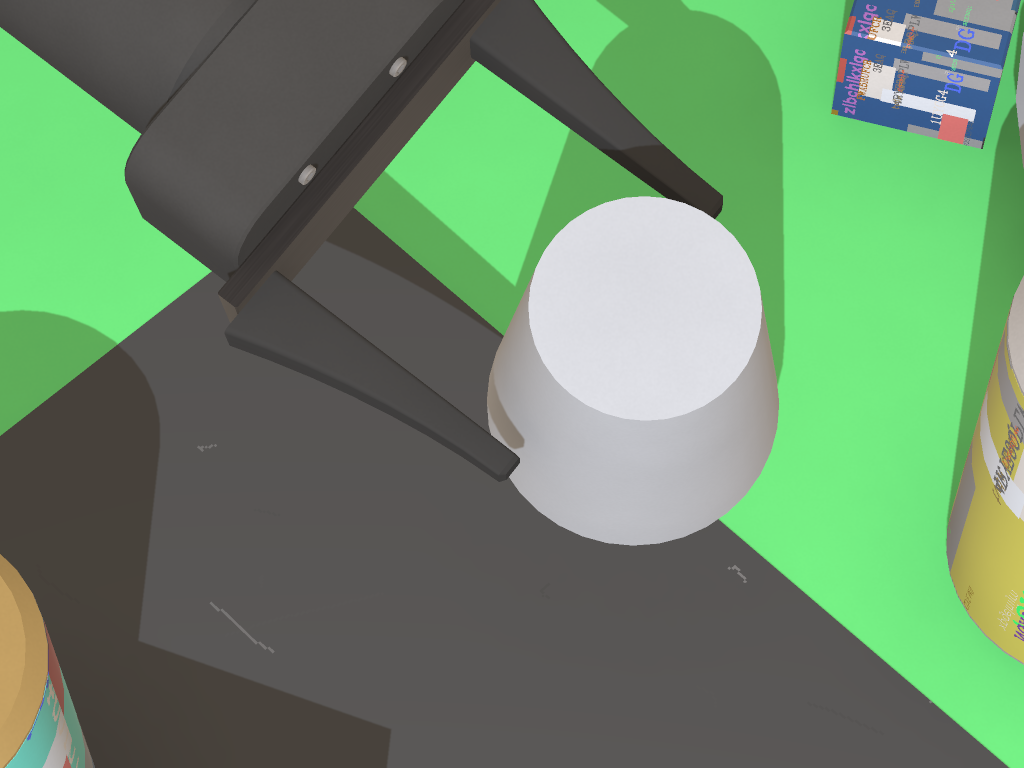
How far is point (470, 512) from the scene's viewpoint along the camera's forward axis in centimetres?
69.4

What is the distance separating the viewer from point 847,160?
29.67 inches

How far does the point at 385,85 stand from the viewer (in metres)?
0.627

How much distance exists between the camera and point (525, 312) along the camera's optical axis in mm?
590

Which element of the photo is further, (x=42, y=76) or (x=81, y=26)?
(x=42, y=76)

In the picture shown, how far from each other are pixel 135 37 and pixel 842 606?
0.230 meters

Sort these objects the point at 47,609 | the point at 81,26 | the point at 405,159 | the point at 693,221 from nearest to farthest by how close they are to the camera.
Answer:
the point at 693,221, the point at 81,26, the point at 47,609, the point at 405,159

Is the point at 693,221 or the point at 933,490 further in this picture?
the point at 933,490

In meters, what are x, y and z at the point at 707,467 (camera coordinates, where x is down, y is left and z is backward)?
(0.020, -0.046, -0.618)

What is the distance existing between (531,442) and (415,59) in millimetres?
96

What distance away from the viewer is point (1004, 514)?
0.626 metres

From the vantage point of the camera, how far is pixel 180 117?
2.016 ft

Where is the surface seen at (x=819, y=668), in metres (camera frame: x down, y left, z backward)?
(0.072, -0.078, -0.670)

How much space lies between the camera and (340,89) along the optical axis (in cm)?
61.6

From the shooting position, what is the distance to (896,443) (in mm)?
705

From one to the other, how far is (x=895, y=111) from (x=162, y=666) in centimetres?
26.1

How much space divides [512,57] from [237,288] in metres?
0.088

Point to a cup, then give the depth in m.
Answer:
(637, 375), 0.580 m
